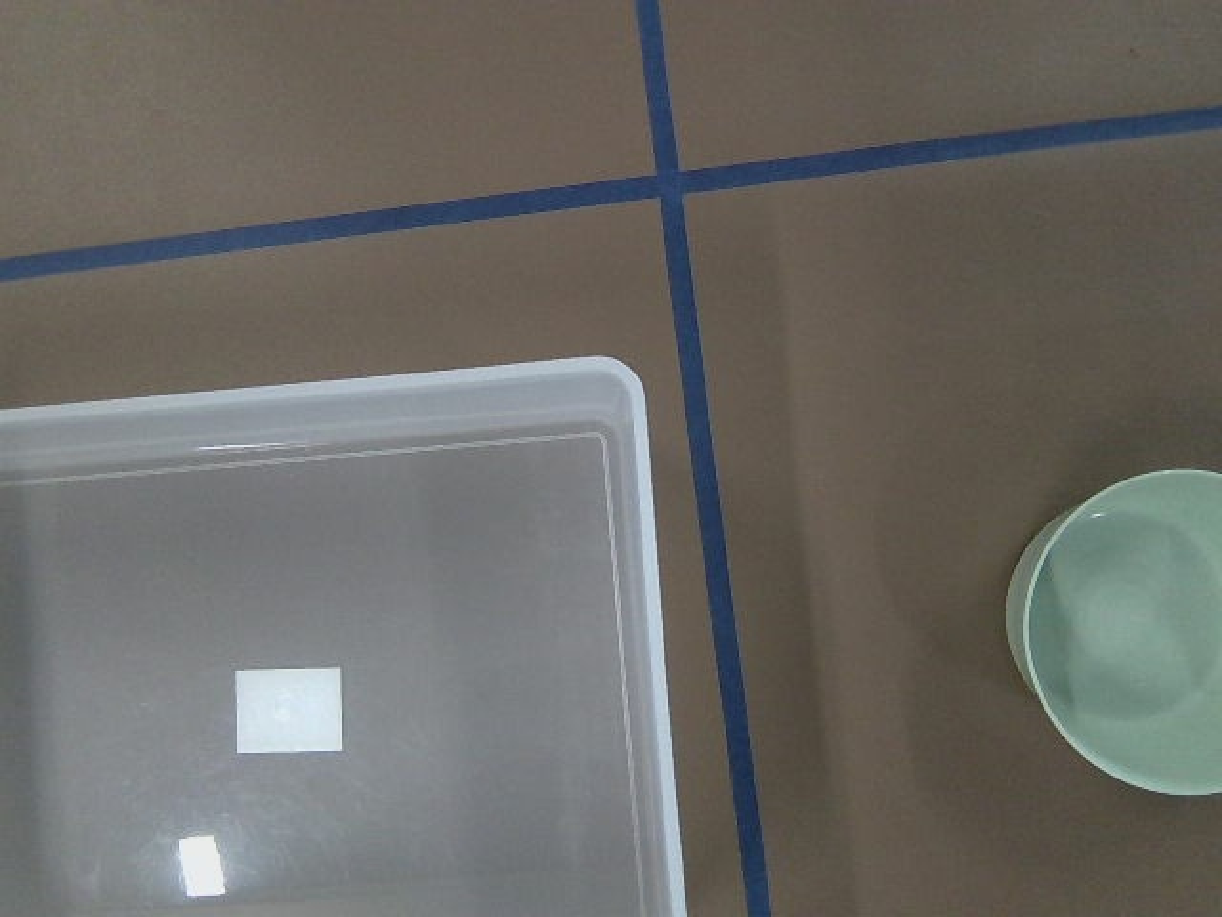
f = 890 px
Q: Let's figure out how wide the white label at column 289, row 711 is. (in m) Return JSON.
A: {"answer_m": 0.045}
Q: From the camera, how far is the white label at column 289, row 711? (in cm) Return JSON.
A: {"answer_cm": 37.4}
